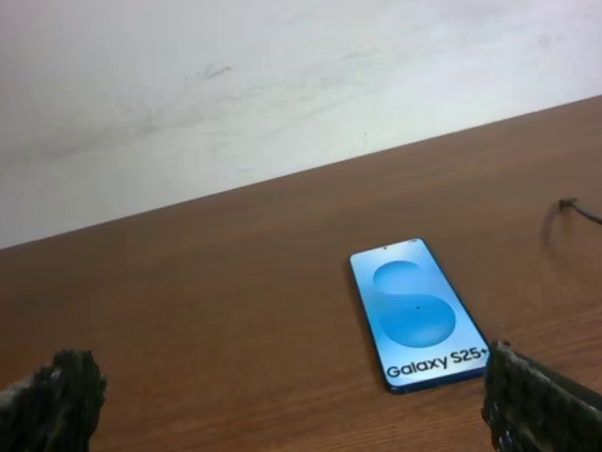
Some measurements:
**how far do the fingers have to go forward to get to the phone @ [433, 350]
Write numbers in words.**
fifteen centimetres

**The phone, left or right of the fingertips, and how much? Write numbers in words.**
right ten centimetres

